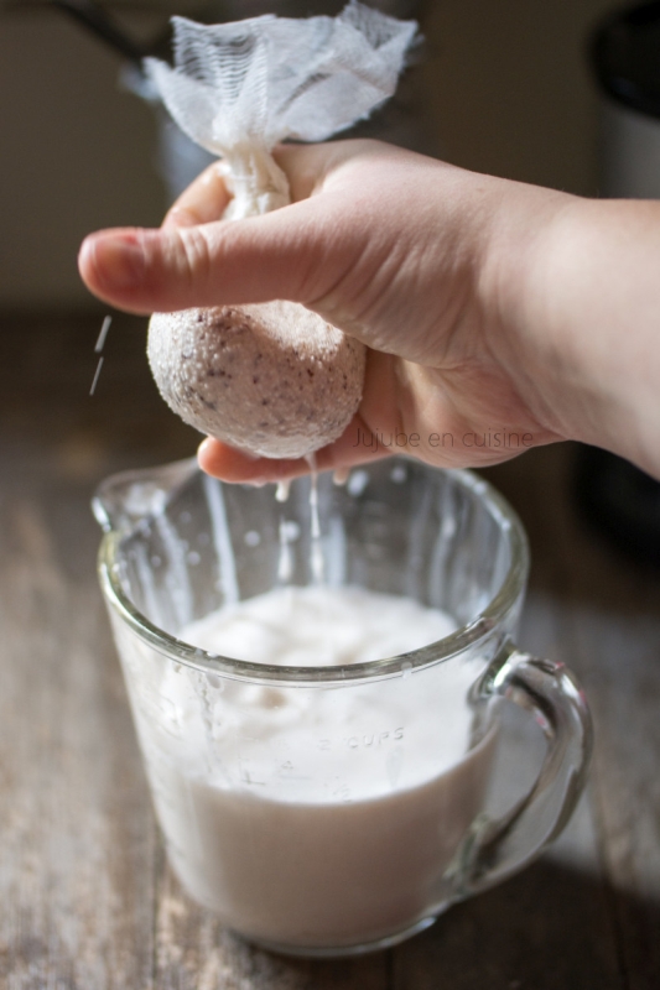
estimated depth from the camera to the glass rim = 41.5 centimeters
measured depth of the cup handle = 46.0 centimeters
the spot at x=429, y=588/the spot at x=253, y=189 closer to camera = The spot at x=253, y=189
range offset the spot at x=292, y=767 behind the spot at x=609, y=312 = 7.6 centimeters
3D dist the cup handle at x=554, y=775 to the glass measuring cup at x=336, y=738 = 7.1 centimeters
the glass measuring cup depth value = 44.2 centimeters
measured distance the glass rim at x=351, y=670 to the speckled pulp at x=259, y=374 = 8.6 centimeters
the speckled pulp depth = 40.2 centimeters
